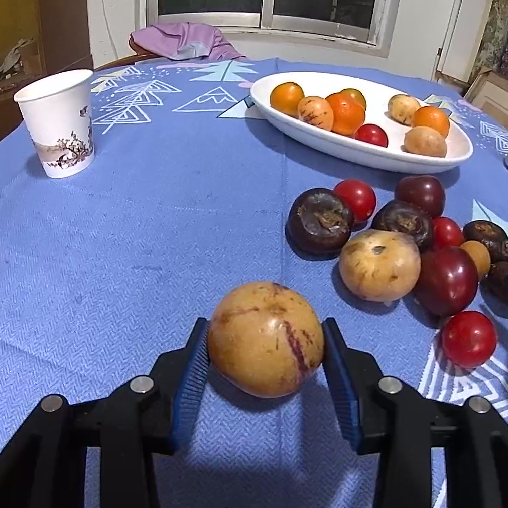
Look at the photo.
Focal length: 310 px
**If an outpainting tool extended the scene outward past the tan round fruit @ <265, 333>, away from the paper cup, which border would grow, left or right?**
right

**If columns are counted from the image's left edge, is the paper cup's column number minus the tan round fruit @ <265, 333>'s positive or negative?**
negative

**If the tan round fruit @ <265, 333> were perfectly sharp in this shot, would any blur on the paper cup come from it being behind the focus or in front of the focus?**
behind the focus

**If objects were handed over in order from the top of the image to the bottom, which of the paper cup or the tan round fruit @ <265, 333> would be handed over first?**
the paper cup

